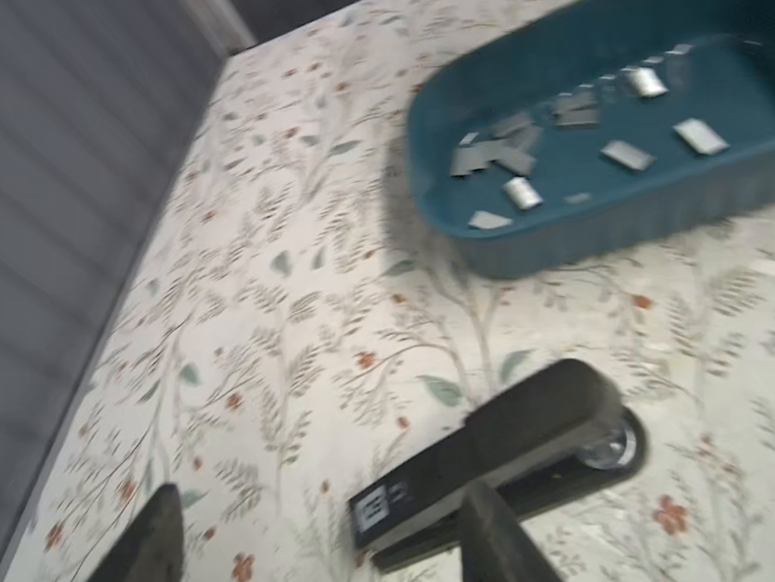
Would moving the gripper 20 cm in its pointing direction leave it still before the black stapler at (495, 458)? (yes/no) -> no
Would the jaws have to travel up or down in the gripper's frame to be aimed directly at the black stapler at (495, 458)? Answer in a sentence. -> To aim directly at the black stapler at (495, 458), the end effector must shift, in its own frame, down.
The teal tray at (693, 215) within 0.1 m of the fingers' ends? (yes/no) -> no
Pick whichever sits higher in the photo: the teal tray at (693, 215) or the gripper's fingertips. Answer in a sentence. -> In the photo, the teal tray at (693, 215) appears higher than the gripper's fingertips.
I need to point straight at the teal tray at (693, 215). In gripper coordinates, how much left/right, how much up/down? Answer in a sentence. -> To center the teal tray at (693, 215) on the tool axis, the gripper moves 21.0 cm to the right and 3.6 cm down.
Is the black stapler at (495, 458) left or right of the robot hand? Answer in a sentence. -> Relative to the gripper, the black stapler at (495, 458) is on the right.
